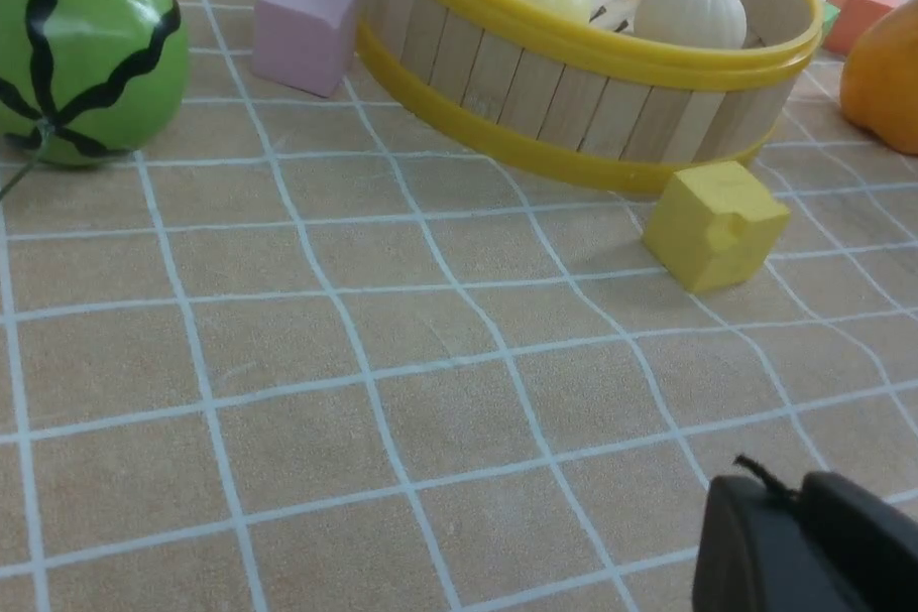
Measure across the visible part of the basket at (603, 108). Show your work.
Real size ≈ 18.4 cm
Opposite edges: (366, 67), (804, 67)
Size in the image = 804 − 366 = 438 px
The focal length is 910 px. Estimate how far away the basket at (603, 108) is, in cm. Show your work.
Depth = focal length × real size / size in the image = 910 × 18.4 / 438 = 38.2 cm
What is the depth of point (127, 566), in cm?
21.6
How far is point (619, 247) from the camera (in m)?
0.355
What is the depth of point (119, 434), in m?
0.240
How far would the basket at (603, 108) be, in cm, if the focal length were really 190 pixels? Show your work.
Depth = focal length × real size / size in the image = 190 × 18.4 / 438 = 8.0 cm
